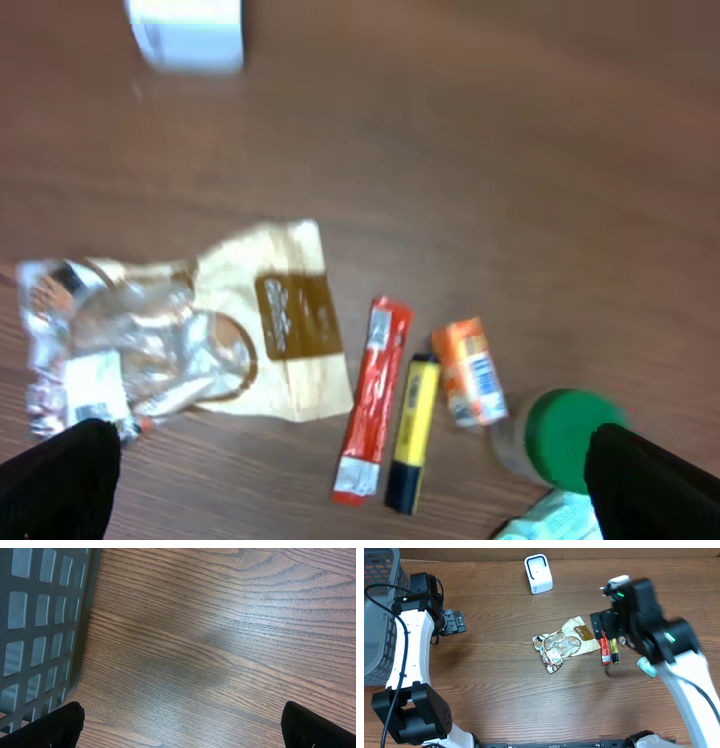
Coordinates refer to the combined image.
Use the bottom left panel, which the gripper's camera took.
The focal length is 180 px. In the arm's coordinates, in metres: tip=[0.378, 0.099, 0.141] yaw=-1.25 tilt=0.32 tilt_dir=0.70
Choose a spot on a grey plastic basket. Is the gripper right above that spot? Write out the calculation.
Grey plastic basket: pixel (38, 631)
Where the gripper would land: (192, 656)
Error right in the picture ≈ -0.122 m
Error up in the picture ≈ 0.038 m
Picture right, in the arm's axes = (cos(yaw), sin(yaw)) = (cos(-1.25), sin(-1.25)) = (0.315, -0.949)
Picture up, in the arm's axes = (-sin(yaw), cos(yaw)) = (0.949, 0.315)
Move = error right × picture right + error up × picture up = -0.122 × (0.315, -0.949) + 0.038 × (0.949, 0.315) = (-0.002, 0.128) m
Target = tip + move = (0.378, 0.099) + (-0.002, 0.128) = (0.376, 0.227) m
Distance to move = √((-0.002)² + 0.128²) = 0.128 m
Lined up (within 0.02 m)? 0.128 ≥ 0.02, so no
